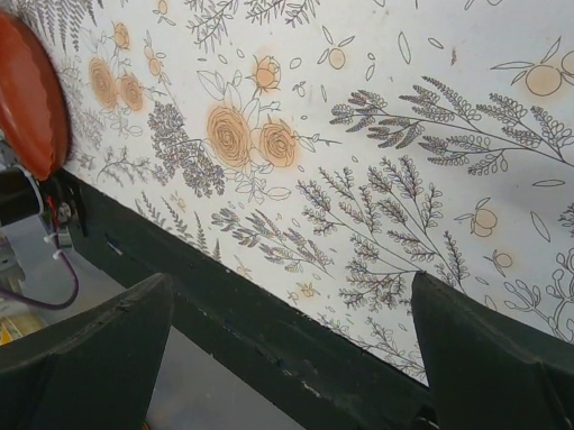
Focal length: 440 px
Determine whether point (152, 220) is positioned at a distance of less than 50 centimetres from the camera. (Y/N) Y.
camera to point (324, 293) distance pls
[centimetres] 27.8 centimetres.
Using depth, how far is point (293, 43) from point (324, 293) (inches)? 5.8 inches.
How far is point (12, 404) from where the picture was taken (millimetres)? 66 millimetres.
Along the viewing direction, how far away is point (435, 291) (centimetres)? 12.3 centimetres.
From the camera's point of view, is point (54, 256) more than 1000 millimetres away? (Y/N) N.
